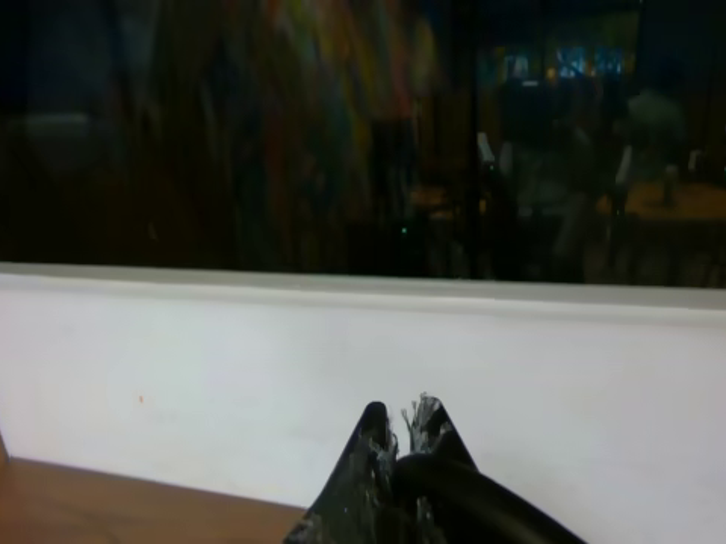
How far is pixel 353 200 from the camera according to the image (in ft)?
2.22

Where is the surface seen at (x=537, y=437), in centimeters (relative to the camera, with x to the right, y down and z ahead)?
(23.0, 21.8, 63.2)

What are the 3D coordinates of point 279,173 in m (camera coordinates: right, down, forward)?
(-0.116, -0.139, 0.694)

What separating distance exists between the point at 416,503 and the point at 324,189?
642 mm

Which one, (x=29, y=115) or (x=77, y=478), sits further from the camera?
(x=77, y=478)

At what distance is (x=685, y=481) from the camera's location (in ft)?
1.93

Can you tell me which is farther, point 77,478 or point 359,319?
point 77,478

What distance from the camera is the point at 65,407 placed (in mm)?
896

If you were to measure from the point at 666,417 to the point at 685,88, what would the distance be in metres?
0.39

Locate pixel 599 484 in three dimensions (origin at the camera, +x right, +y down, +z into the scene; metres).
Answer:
(0.312, 0.280, 0.626)

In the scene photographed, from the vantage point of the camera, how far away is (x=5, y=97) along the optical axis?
2.577ft

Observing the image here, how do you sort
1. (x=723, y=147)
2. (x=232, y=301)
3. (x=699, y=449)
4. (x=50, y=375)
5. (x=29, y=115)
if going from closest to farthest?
1. (x=723, y=147)
2. (x=699, y=449)
3. (x=232, y=301)
4. (x=29, y=115)
5. (x=50, y=375)

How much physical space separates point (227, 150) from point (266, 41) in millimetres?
157

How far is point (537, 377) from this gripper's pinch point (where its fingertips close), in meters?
0.56

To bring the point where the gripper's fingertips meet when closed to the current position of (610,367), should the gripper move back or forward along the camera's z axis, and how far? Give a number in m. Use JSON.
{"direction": "forward", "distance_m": 0.480}

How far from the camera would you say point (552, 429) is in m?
0.62

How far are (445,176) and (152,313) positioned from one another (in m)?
0.49

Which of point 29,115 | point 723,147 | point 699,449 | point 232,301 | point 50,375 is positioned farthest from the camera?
point 50,375

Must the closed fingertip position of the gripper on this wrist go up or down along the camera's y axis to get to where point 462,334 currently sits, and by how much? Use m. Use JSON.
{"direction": "down", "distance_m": 0.045}

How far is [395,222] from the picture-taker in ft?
2.19

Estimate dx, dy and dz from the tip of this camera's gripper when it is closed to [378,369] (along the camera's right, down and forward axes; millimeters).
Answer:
(17, 99, 579)

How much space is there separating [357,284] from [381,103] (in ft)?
0.79

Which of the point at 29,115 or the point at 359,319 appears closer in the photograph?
the point at 359,319

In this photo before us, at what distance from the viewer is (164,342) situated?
30.60 inches

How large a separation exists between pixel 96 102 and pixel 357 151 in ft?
1.33

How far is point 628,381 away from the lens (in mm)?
572

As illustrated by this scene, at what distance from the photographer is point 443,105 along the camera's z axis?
23.77 inches
